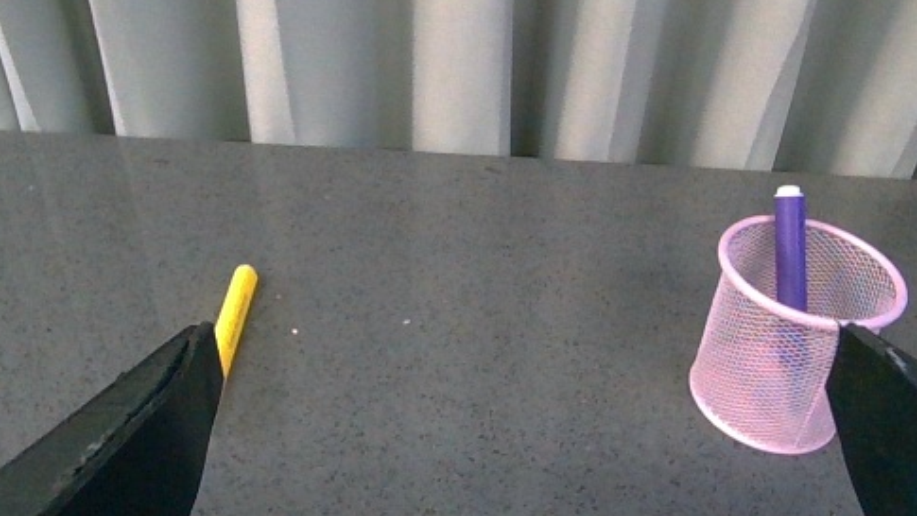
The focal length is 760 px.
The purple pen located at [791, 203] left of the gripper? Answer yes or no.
no
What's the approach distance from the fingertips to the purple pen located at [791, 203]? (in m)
0.264 metres.
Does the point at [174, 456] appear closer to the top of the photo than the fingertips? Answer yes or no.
No.
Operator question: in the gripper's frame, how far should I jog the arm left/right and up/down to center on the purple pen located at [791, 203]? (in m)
Right: 0.173 metres, down: 0.132 metres.
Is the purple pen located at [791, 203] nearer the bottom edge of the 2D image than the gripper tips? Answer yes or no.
No.
